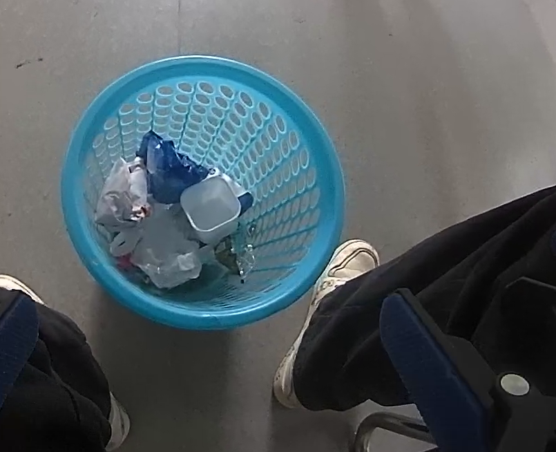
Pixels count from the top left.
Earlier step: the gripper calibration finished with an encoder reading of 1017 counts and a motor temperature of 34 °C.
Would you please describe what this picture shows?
The picture looks down on a light blue perforated plastic basket holding discarded wrappers, bags and a small translucent container, standing on a grey floor beside the legs and pale shoes of a person in dark trousers.
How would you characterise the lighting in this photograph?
Dim, soft and fairly even
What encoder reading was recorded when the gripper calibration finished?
The encoder reading was 1017 counts.
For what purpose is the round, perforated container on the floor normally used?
Collecting rubbish
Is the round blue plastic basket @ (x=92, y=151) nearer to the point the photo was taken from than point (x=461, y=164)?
yep
